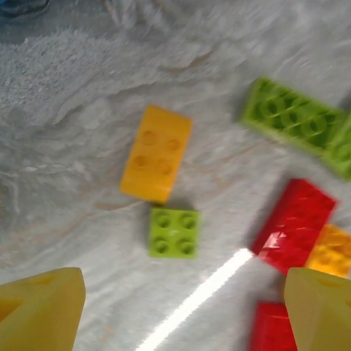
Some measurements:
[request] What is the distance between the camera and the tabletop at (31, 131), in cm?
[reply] 19.0 cm
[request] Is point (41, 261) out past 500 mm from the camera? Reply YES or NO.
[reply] NO
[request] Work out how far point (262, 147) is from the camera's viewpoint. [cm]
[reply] 21.0 cm
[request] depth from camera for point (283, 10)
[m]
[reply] 0.211 m
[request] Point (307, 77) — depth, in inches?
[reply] 8.4 in
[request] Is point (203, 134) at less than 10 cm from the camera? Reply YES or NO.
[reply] NO
